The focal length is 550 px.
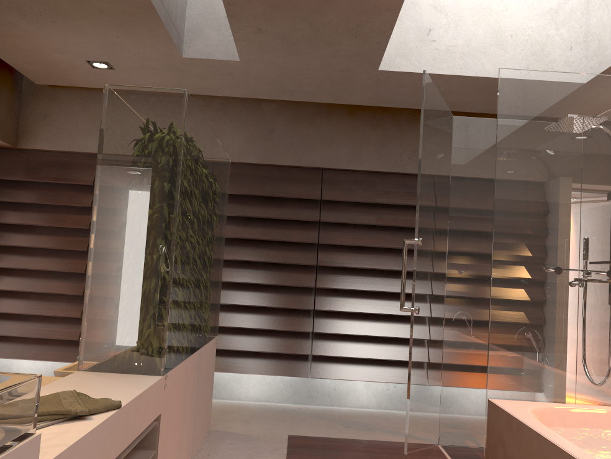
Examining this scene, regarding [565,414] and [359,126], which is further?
[359,126]

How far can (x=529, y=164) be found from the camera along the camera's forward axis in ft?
9.36

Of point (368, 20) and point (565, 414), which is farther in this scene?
point (368, 20)

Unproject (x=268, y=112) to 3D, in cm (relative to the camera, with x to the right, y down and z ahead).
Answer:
(-33, -103, 488)

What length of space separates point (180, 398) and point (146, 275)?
27.6 inches

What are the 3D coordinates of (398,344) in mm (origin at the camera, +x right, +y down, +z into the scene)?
(802, 983, 4715)

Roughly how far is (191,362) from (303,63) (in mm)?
2139

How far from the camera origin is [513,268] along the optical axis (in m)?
2.81

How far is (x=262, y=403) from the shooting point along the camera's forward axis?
4.42 meters

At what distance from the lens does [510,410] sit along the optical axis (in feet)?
8.23

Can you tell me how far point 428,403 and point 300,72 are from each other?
2402mm

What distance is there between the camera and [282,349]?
4649 millimetres

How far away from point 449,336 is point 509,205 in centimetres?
117

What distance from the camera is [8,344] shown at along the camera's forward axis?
468 centimetres

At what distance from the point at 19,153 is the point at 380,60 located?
331cm

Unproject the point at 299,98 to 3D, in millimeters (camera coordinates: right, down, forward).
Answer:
(-49, -1081, 4564)

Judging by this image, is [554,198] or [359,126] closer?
[554,198]

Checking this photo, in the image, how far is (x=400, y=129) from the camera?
4874mm

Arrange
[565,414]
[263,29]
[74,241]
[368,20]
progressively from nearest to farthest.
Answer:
[565,414]
[368,20]
[263,29]
[74,241]

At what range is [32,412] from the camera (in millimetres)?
1151

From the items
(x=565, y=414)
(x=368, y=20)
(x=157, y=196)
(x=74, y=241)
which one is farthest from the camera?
(x=74, y=241)

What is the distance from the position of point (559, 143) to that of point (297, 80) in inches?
78.5

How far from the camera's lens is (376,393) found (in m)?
4.79
